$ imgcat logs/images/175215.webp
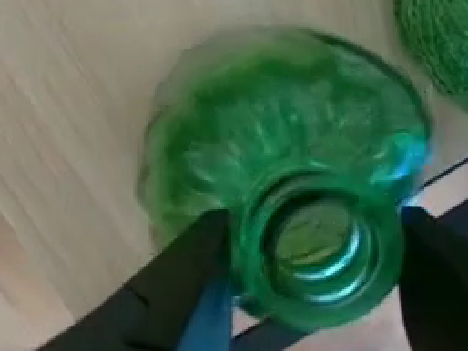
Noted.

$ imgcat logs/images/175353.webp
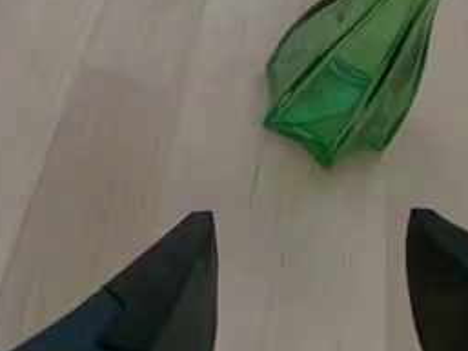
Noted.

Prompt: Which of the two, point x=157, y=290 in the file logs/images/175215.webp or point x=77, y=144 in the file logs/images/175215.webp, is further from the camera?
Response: point x=77, y=144 in the file logs/images/175215.webp

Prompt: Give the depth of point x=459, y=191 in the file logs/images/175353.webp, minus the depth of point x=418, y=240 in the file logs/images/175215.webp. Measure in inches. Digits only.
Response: 6.8

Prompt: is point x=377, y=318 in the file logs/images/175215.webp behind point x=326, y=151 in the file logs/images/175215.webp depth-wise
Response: Yes.

